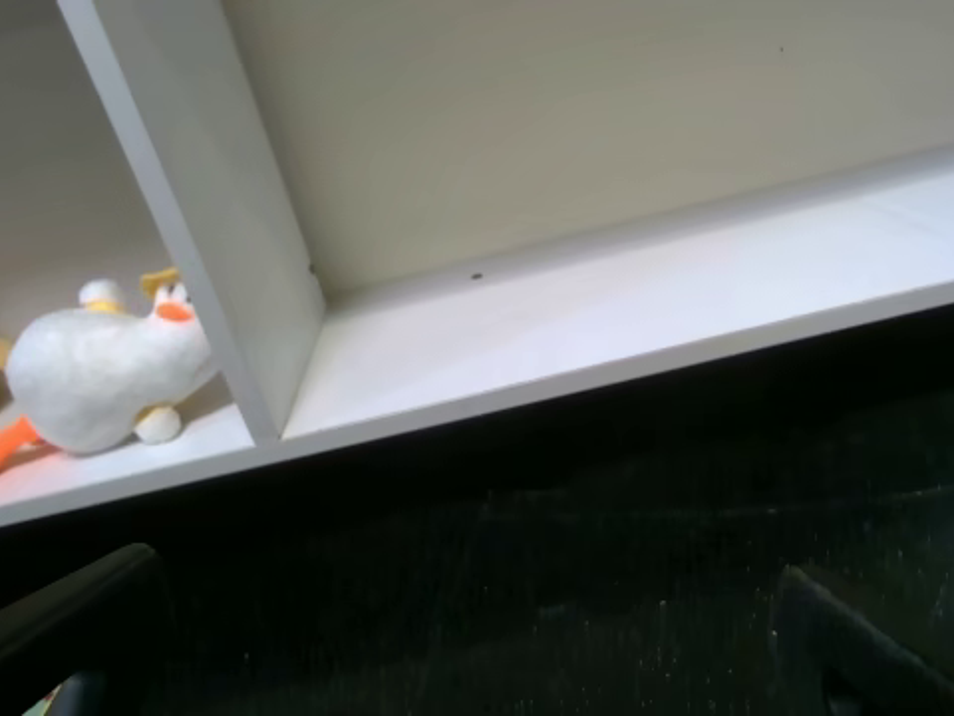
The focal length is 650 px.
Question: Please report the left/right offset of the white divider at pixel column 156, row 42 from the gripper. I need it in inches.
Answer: 5.6 inches to the left

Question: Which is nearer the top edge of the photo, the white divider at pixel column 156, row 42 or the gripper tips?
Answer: the white divider at pixel column 156, row 42

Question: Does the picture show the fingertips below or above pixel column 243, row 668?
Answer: above

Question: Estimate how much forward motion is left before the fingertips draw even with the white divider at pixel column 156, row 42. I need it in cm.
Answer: approx. 23.5 centimeters

